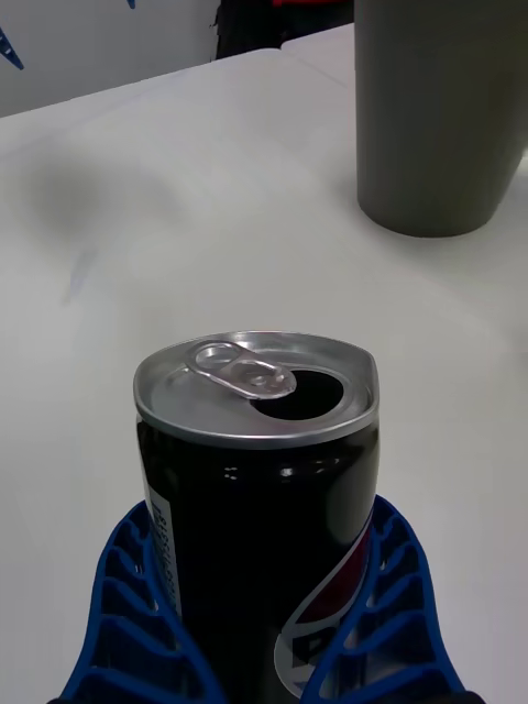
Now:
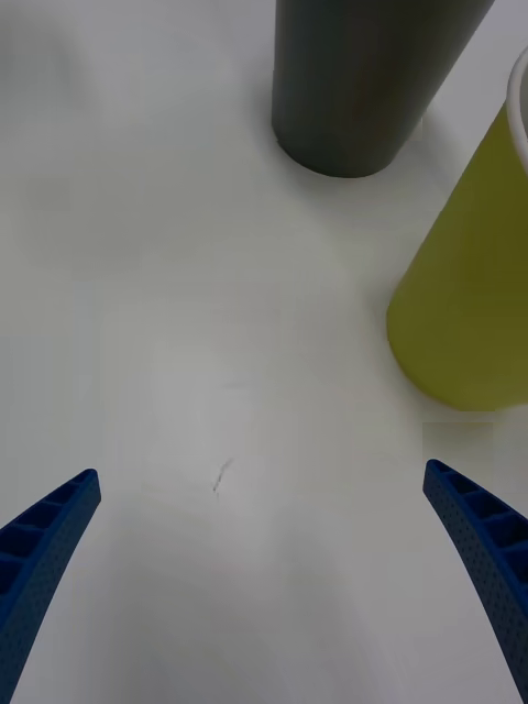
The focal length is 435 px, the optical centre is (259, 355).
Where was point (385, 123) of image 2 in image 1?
[490, 170]
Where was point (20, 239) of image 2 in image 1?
[133, 343]
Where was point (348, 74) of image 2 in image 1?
[446, 126]
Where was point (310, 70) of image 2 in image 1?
[404, 136]
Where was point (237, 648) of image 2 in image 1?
out of view
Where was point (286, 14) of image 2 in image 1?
[371, 96]
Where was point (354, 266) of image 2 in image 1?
[494, 318]
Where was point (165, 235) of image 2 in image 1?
[278, 319]
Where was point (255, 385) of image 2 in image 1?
[420, 463]
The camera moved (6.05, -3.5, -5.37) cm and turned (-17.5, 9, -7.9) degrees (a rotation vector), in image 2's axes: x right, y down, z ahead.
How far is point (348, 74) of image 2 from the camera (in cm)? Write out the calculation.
Match in image 1: (446, 126)
Lens distortion: too large to triangulate
Estimated depth ≈ 36.1 cm
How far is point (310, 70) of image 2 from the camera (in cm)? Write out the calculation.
Match in image 1: (404, 136)
Lens distortion: small
Without the rotation = (404, 136) rotated by (17.5, -9, 7.9) degrees = (398, -25)
Shift in y = -25 - 70 = -95 px
Pixels from centre = -25 - 355 = -380 px
Depth = (focal length * move down - pixels from centre * move ahead) / shift = (435 * (-3.5) - (-380) * (-5.37)) / (-95) = (-1522.5 - 2040.6) / (-95) = -3563.1 / (-95) = 37.5 cm
